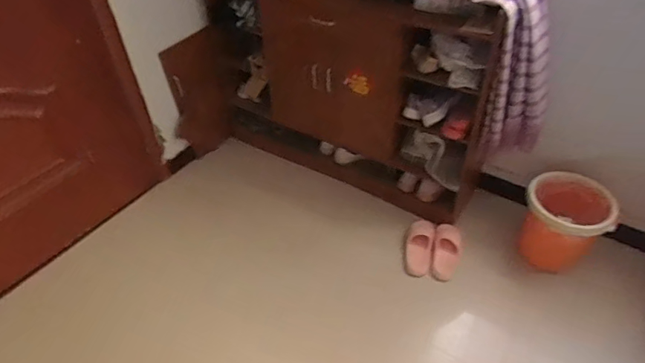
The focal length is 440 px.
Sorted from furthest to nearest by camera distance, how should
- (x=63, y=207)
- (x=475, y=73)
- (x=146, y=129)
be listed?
1. (x=146, y=129)
2. (x=63, y=207)
3. (x=475, y=73)

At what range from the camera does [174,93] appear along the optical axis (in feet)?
6.522

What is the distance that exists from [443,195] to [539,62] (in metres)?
0.584

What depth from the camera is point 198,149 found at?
2105 mm

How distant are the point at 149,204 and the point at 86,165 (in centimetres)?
28.8

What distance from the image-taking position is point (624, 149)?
1.418m

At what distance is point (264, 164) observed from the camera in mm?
1992

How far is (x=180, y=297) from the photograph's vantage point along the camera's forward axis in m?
1.666

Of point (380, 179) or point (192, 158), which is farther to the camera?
point (192, 158)

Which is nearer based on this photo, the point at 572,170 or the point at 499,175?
the point at 572,170

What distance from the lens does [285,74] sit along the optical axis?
188.2cm

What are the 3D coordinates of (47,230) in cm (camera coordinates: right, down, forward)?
(-107.1, 18.9, 172.7)

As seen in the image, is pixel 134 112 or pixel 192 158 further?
pixel 192 158

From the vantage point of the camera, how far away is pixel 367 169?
73.98 inches

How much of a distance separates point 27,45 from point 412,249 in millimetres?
1490

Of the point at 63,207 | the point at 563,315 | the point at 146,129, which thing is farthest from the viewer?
the point at 146,129

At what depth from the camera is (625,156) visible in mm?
1440

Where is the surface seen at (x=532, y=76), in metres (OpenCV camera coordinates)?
(0.637, -0.319, 1.348)

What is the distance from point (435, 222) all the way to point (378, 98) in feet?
1.871

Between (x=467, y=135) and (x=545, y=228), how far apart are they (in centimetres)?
45.8

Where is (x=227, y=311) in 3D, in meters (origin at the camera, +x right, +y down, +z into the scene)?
(-0.351, 0.480, 1.644)

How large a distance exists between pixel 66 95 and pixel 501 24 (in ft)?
4.845

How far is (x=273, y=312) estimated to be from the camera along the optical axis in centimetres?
165.5
